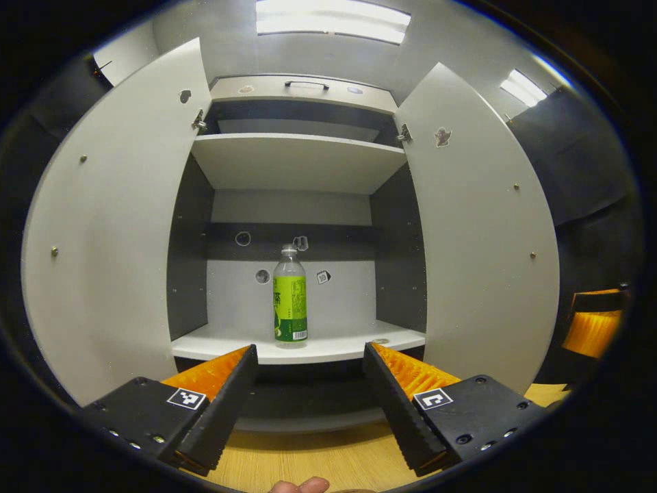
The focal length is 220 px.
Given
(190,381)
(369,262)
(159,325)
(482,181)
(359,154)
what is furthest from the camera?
(369,262)

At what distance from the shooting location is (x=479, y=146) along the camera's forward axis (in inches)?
9.41

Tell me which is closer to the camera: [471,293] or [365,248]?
[471,293]

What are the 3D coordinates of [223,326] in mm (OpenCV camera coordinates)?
(-275, 241, 501)

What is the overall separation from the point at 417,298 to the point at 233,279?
1.438ft

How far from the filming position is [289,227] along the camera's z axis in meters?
0.579

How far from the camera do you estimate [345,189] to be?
60.9cm

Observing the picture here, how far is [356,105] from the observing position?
17.24 inches

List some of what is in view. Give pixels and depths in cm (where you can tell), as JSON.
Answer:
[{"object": "clear bottle", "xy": [290, 298]}, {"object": "small round disc", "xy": [380, 339]}, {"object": "handle", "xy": [326, 87], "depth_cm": 42.5}]

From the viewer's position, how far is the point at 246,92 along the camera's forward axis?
14.64 inches

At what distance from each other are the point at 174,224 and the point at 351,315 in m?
0.508

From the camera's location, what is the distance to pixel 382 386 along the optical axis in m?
0.100

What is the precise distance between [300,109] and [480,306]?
0.587 m

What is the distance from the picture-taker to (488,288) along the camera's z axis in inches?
9.42

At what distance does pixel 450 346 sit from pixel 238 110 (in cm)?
71.2

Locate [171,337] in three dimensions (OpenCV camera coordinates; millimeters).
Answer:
(-263, 173, 272)

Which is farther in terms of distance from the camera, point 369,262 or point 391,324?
point 369,262

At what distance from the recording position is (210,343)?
0.327 m
